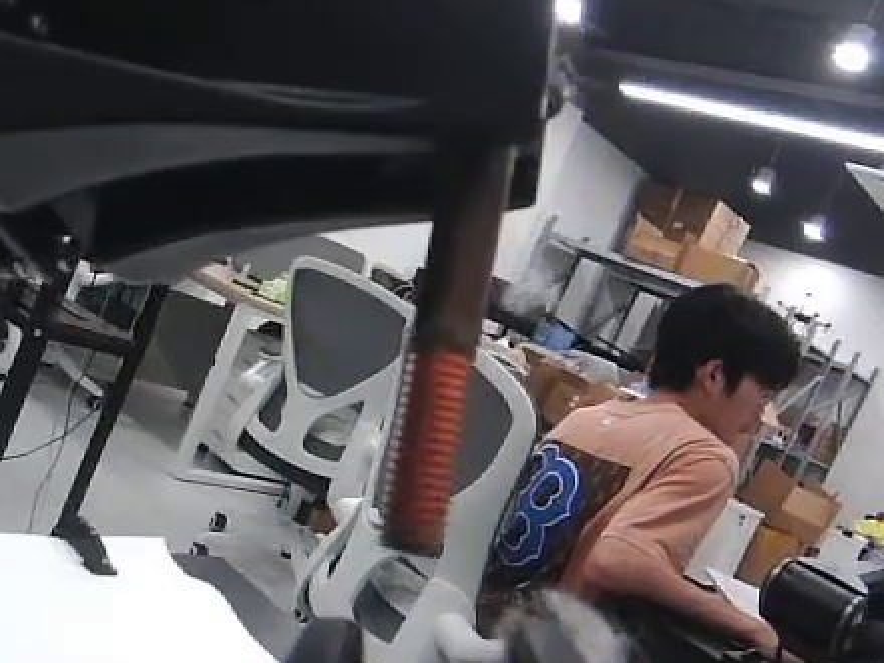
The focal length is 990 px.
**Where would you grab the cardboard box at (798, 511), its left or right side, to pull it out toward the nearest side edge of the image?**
right

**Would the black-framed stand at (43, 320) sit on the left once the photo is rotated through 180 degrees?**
no

